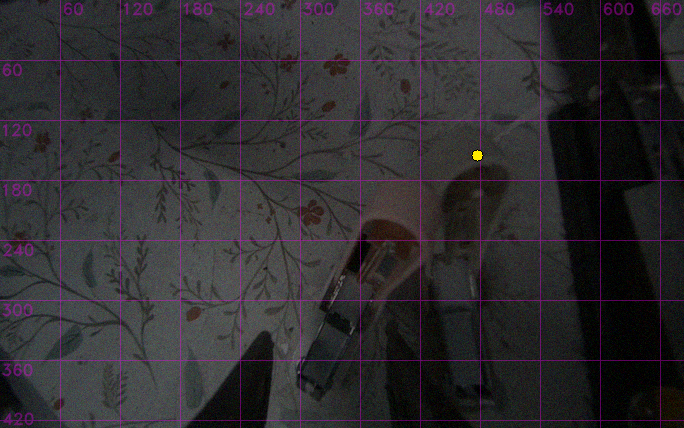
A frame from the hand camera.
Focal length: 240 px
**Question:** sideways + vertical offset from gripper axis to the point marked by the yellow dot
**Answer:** 0.041 m to the right and 0.070 m up.

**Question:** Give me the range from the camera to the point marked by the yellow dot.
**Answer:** 0.064 m.

